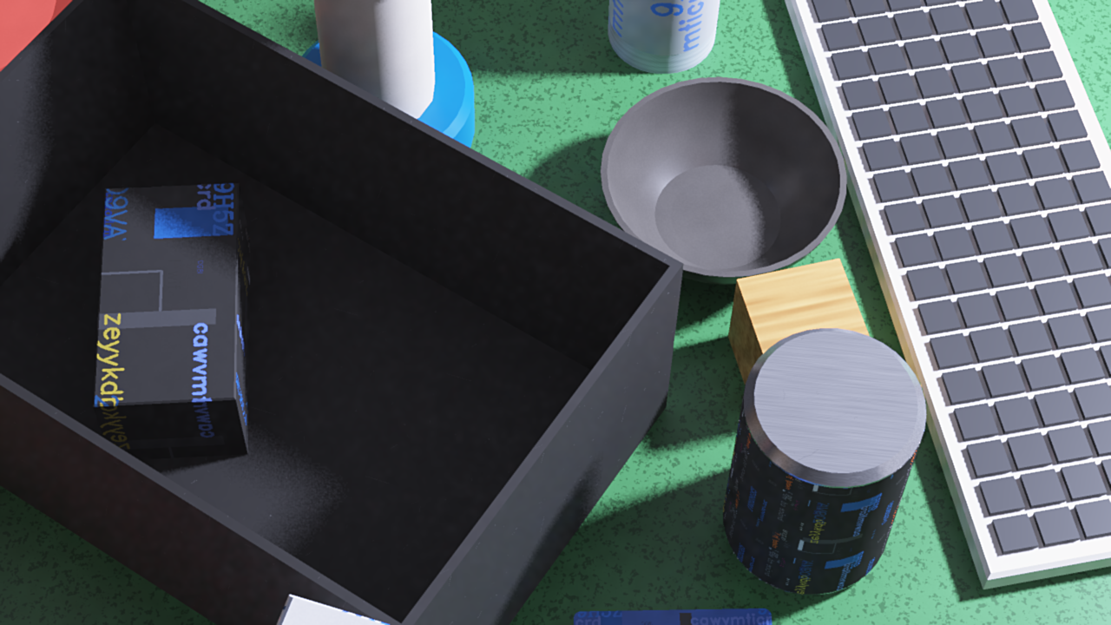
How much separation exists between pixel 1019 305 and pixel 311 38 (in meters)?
0.382

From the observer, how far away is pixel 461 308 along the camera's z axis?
1012 millimetres

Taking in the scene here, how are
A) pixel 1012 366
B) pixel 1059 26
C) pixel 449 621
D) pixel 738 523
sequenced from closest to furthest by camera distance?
pixel 449 621
pixel 738 523
pixel 1012 366
pixel 1059 26

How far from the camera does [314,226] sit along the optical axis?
103.5cm

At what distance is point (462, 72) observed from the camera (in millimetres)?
1046

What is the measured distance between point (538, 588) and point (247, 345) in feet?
0.588

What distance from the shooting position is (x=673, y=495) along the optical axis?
3.165ft

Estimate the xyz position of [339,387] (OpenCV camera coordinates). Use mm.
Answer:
(-99, 35, 988)

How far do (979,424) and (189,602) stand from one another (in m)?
0.359

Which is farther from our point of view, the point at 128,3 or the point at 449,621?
the point at 128,3

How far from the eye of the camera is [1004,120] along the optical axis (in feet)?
3.487

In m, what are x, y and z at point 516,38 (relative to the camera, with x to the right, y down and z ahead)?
(-0.020, -0.141, 1.103)

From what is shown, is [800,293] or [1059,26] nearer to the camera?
[800,293]

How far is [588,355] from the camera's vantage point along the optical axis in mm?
986

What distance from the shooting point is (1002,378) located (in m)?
0.980

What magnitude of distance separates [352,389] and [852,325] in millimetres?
230

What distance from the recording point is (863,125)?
1.056 metres
